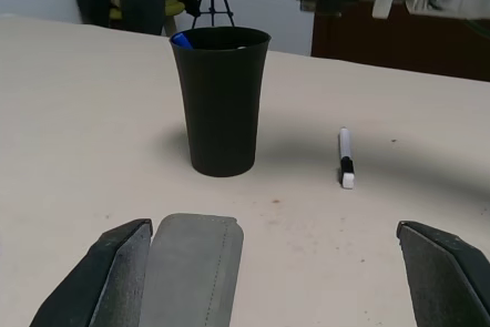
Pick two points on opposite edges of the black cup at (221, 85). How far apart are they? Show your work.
Physical size: about 13.2 cm
Endpoints: (221, 27), (221, 176)
Size in the image = 176 - 27 = 149 px
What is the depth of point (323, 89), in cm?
57.5
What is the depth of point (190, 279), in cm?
24.4
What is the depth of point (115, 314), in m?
0.090
